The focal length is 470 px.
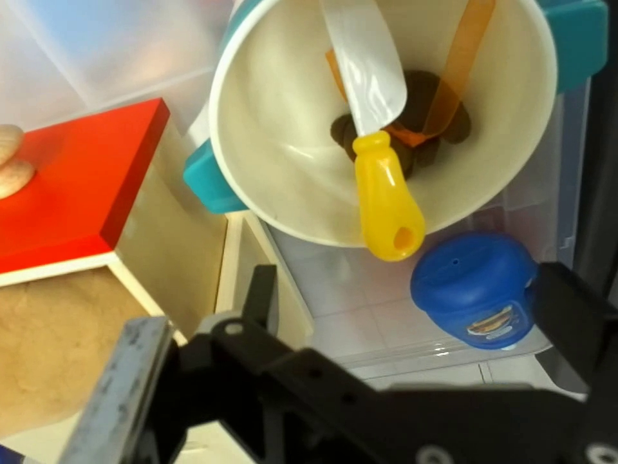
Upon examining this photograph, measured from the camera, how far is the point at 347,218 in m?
0.23

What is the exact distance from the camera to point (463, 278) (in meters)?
0.28

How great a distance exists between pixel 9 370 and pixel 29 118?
13.0cm

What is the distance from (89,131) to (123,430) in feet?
0.55

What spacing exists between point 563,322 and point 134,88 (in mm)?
203

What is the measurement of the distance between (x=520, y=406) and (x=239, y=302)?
175mm

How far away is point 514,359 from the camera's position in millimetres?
426

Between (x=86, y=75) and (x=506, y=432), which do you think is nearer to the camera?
(x=506, y=432)

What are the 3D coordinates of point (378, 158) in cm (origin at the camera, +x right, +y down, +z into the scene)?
(2.8, -3.0, 19.0)

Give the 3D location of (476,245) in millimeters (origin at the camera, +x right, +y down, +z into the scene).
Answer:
(101, 8, 281)

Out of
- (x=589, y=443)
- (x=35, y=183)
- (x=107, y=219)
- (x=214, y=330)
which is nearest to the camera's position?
(x=589, y=443)

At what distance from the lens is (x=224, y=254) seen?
255 millimetres

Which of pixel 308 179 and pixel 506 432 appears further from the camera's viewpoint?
pixel 308 179

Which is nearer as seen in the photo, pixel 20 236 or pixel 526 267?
pixel 20 236

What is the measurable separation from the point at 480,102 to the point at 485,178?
3.3cm

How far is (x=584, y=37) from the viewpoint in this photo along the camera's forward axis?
0.15 m

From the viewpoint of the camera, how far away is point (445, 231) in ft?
0.99

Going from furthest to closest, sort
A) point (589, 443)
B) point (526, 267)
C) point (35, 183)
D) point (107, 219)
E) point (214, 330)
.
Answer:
point (526, 267), point (35, 183), point (107, 219), point (214, 330), point (589, 443)

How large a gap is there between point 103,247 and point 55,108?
11.0 cm

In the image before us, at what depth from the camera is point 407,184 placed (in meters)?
0.23

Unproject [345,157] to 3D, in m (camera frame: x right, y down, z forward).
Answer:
(0.019, -0.039, 0.249)

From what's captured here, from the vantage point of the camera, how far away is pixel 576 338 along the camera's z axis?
12.5 centimetres

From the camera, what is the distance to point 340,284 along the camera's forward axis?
0.34 metres
